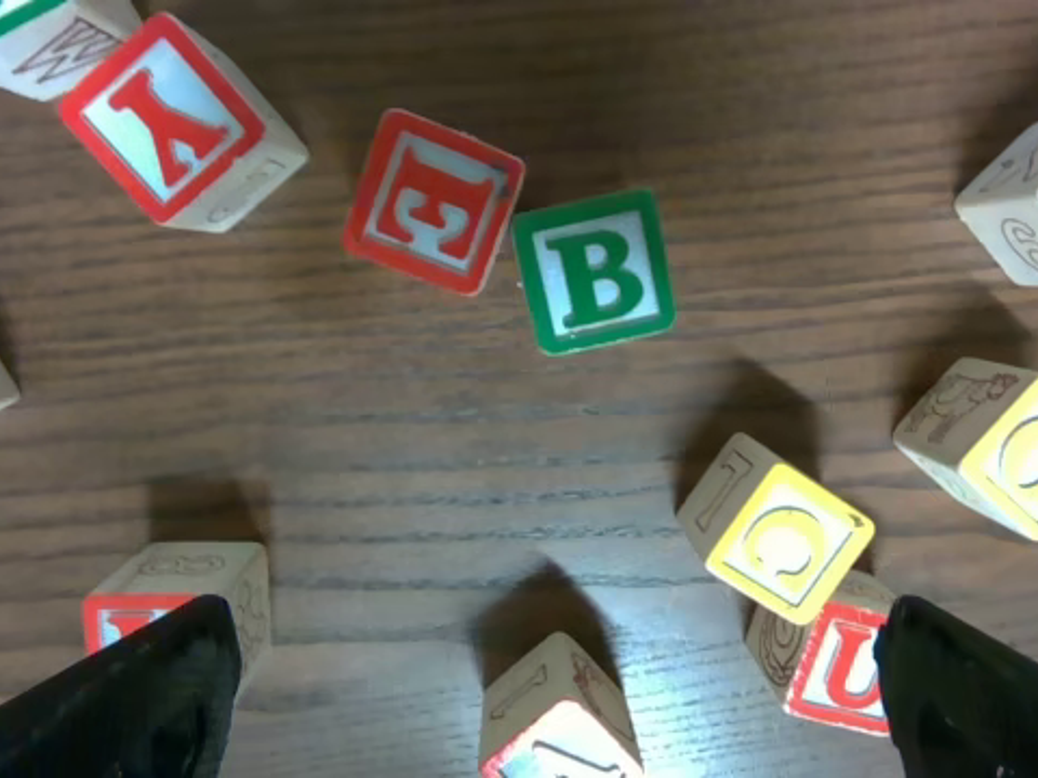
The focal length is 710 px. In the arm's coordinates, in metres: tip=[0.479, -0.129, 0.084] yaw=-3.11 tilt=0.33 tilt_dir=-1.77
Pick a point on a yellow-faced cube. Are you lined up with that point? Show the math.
Yellow-faced cube: at (779, 539)
Spot straight below the gripper: (522, 473)
Gap right in the picture ≈ 0.057 m
Gap up in the picture ≈ -0.009 m
Picture right, in the arm's axes = (cos(yaw), sin(yaw)) = (cos(-3.11), sin(-3.11)) = (-1.000, -0.032)
Picture up, in the arm's axes = (-sin(yaw), cos(yaw)) = (0.032, -1.000)
Move = gap right * picture right + gap up * picture up = 0.057 * (-1.000, -0.032) + (-0.009) * (0.032, -1.000) = (-0.057, 0.007) m
New position = tip + move = (0.479, -0.129) + (-0.057, 0.007) = (0.422, -0.122) m
Distance to move = sqrt((-0.057)^2 + 0.007^2) = 0.057 m
Lined up (within 0.02 m)? 0.057 >= 0.02, so no
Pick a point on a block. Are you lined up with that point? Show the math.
Block: at (440, 191)
Spot straight below the gripper: (522, 473)
Gap right in the picture ≈ -0.017 m
Gap up in the picture ≈ 0.067 m
Picture right, in the arm's axes = (cos(yaw), sin(yaw)) = (cos(-3.11), sin(-3.11)) = (-1.000, -0.032)
Picture up, in the arm's axes = (-sin(yaw), cos(yaw)) = (0.032, -1.000)
Move = gap right * picture right + gap up * picture up = -0.017 * (-1.000, -0.032) + 0.067 * (0.032, -1.000) = (0.019, -0.066) m
New position = tip + move = (0.479, -0.129) + (0.019, -0.066) = (0.498, -0.195) m
Distance to move = sqrt(0.019^2 + (-0.066)^2) = 0.069 m
Lined up (within 0.02 m)? 0.069 >= 0.02, so no
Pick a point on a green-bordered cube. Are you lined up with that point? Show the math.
Green-bordered cube: at (587, 245)
Spot straight below the gripper: (522, 473)
Gap right in the picture ≈ 0.013 m
Gap up in the picture ≈ 0.056 m
Picture right, in the arm's axes = (cos(yaw), sin(yaw)) = (cos(-3.11), sin(-3.11)) = (-1.000, -0.032)
Picture up, in the arm's axes = (-sin(yaw), cos(yaw)) = (0.032, -1.000)
Move = gap right * picture right + gap up * picture up = 0.013 * (-1.000, -0.032) + 0.056 * (0.032, -1.000) = (-0.011, -0.056) m
New position = tip + move = (0.479, -0.129) + (-0.011, -0.056) = (0.468, -0.185) m
Distance to move = sqrt((-0.011)^2 + (-0.056)^2) = 0.057 m
Lined up (within 0.02 m)? 0.057 >= 0.02, so no
